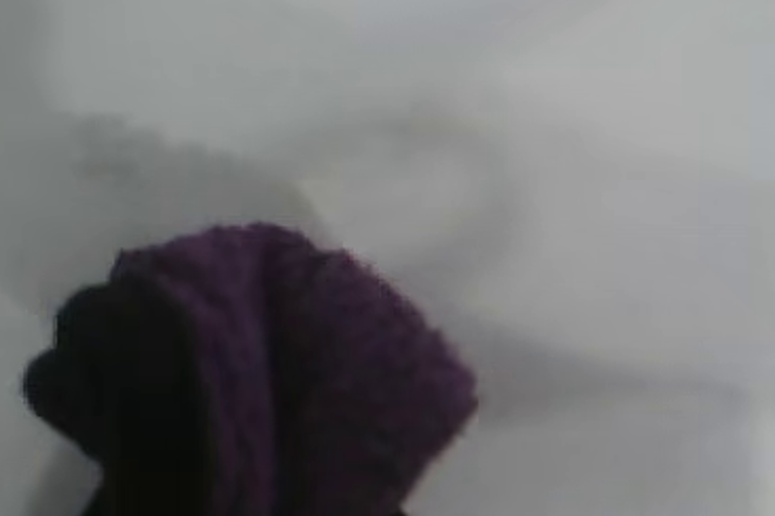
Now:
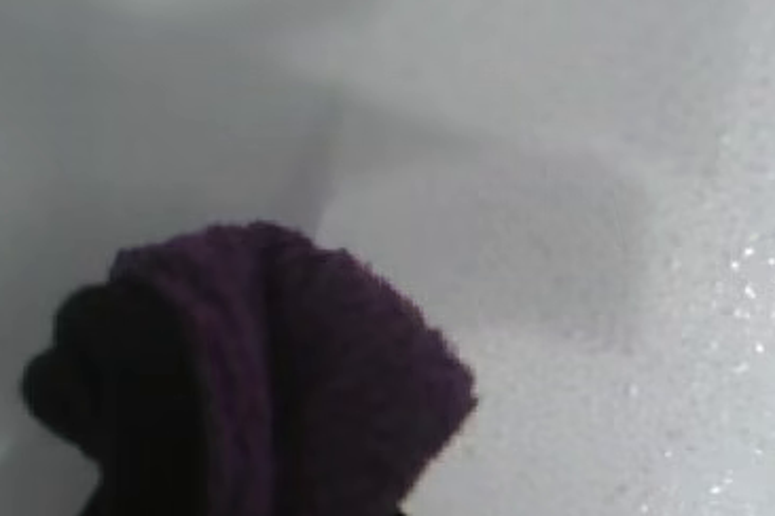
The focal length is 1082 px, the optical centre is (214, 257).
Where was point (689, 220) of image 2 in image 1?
out of view
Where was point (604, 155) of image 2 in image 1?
out of view
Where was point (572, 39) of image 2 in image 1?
out of view
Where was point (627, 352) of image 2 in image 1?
out of view
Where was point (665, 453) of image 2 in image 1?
out of view
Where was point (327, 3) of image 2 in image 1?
out of view
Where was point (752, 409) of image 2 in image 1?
out of view
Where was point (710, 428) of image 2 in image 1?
out of view
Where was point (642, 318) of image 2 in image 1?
out of view
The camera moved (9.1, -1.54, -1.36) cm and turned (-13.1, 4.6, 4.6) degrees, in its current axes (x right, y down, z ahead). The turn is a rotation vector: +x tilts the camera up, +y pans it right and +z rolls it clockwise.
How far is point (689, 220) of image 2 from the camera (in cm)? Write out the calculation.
In image 1: out of view, so can't triangulate
Depth by eye ≈ 13.6 cm
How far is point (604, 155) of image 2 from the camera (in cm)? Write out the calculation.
In image 1: out of view, so can't triangulate
Depth by eye ≈ 13.5 cm
